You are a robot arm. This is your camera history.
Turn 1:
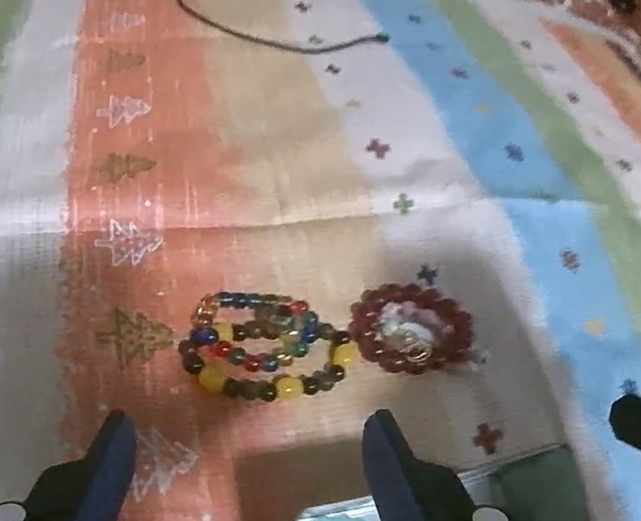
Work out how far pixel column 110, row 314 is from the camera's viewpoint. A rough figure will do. About 26 centimetres
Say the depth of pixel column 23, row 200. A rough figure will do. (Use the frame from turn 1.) About 28 centimetres
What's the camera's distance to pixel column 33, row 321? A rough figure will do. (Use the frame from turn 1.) About 24 centimetres
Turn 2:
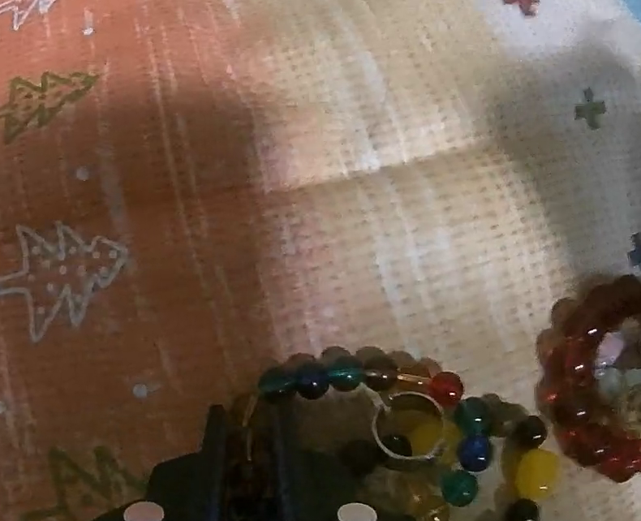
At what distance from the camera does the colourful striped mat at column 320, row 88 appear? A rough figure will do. About 16 centimetres
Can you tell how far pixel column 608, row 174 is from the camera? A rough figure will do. About 16 centimetres
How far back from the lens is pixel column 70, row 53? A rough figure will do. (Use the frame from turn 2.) About 15 centimetres
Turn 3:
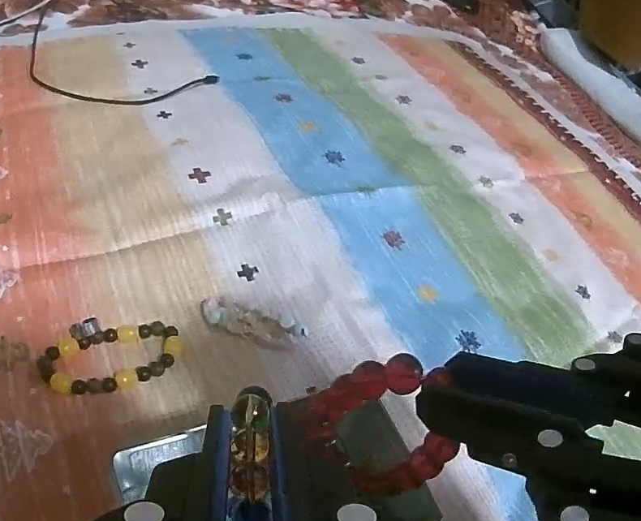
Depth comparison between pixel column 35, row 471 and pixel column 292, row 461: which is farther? Pixel column 35, row 471
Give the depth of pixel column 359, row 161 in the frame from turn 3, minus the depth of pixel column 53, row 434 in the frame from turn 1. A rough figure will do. 30 centimetres
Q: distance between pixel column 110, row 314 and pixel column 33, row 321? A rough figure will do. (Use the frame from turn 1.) About 5 centimetres
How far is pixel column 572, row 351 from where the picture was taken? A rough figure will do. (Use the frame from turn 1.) About 32 centimetres
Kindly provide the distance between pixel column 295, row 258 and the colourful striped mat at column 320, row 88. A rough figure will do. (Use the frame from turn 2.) About 6 centimetres
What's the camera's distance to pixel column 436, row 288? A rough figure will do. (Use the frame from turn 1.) About 33 centimetres
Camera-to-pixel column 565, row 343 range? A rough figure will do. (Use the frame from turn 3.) About 42 centimetres
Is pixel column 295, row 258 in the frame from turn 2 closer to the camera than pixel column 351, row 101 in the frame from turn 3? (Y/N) Y
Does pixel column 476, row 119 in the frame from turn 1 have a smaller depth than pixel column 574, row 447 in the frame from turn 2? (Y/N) N
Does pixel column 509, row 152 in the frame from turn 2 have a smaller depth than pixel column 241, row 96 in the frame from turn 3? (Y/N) Y
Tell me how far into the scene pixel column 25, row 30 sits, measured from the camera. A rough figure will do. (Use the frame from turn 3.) About 56 centimetres
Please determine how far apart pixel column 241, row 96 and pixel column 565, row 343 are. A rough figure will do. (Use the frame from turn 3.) About 43 centimetres
